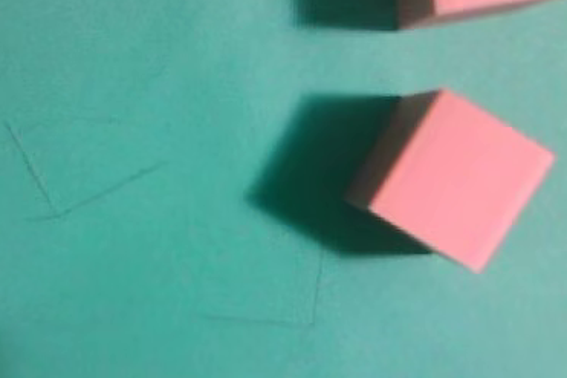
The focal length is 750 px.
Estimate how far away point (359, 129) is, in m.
0.19
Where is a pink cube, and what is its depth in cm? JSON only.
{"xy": [450, 175], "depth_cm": 16.7}
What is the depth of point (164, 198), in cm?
19.9
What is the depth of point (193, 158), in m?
0.20
